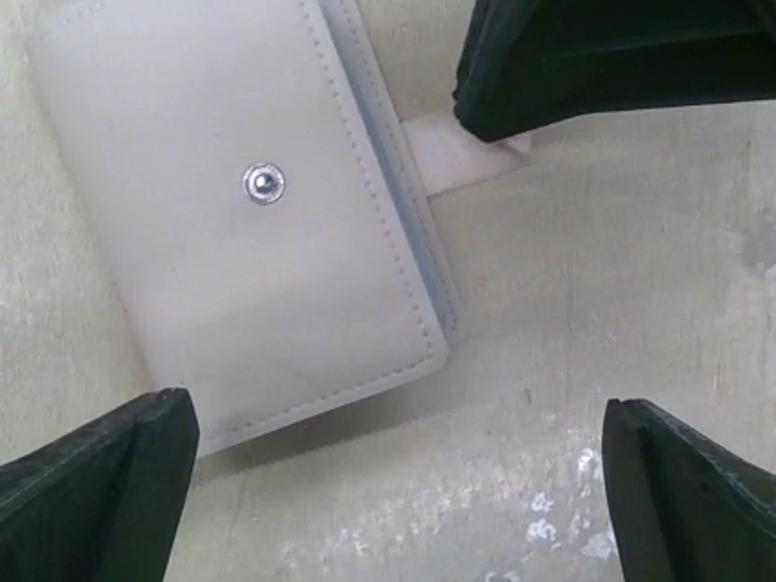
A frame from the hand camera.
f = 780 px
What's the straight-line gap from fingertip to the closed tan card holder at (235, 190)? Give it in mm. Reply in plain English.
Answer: Distance from the fingertips to the closed tan card holder: 63 mm.
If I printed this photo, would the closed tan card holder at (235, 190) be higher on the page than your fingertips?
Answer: Yes.
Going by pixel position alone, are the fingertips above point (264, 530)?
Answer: Yes.
